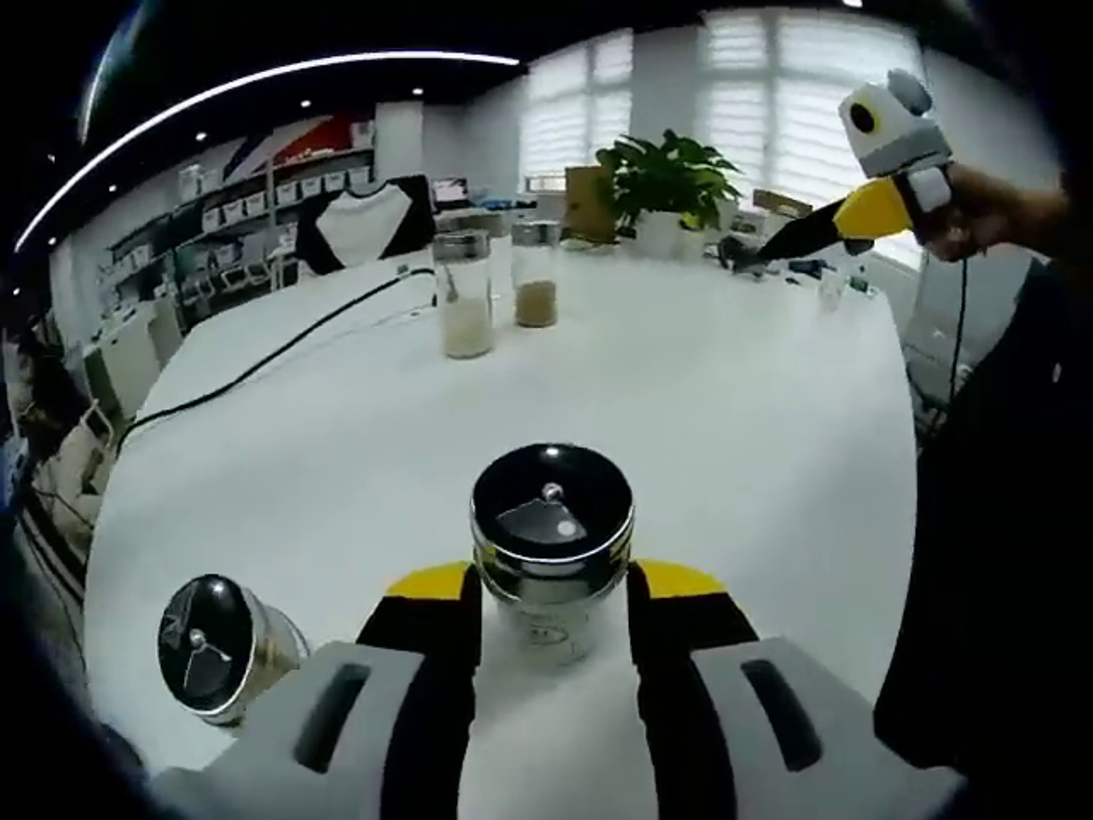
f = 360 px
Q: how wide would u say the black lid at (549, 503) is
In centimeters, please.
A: 4.1
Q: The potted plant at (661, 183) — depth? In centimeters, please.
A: 75.2
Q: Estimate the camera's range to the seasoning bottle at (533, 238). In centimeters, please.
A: 35.6
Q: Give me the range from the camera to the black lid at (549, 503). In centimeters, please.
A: 8.7
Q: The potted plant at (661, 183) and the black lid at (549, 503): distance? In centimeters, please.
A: 92.4
